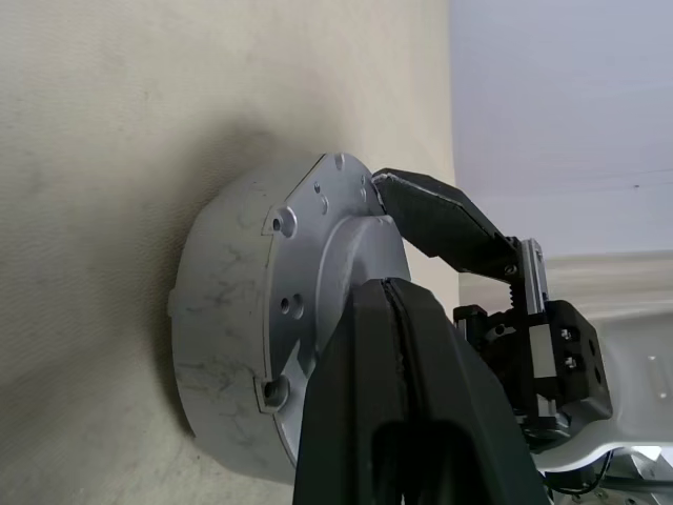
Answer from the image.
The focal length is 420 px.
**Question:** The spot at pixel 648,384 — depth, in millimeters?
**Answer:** Roughly 141 mm from the viewpoint.

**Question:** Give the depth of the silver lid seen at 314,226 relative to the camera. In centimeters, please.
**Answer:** Around 9.8 cm.

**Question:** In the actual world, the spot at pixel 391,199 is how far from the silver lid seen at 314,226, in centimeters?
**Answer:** 4.9 cm or so.

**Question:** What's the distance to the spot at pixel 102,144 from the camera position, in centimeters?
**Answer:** The depth is 7.7 cm.

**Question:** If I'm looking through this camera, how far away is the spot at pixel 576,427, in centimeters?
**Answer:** I'd estimate 14.1 cm.

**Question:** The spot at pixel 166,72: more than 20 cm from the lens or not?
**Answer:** no

